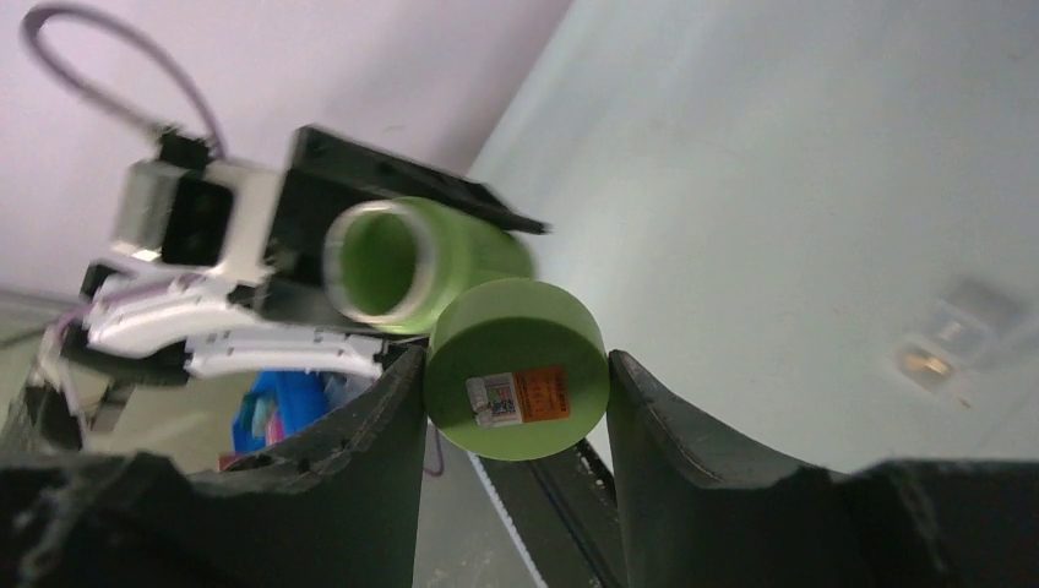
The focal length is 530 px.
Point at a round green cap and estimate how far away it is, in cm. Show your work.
Position in the image: (518, 368)
Edges: (517, 278), (517, 461)
Size in the image = 461 - 278 = 183 px
Actual size ≈ 4.8 cm
Depth = focal length * actual size / size in the image = 530 * 4.8 / 183 = 13.9 cm
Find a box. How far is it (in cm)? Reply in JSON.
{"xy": [962, 321], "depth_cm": 34.3}
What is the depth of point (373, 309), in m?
0.185
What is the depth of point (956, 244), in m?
0.366
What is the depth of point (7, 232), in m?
0.629
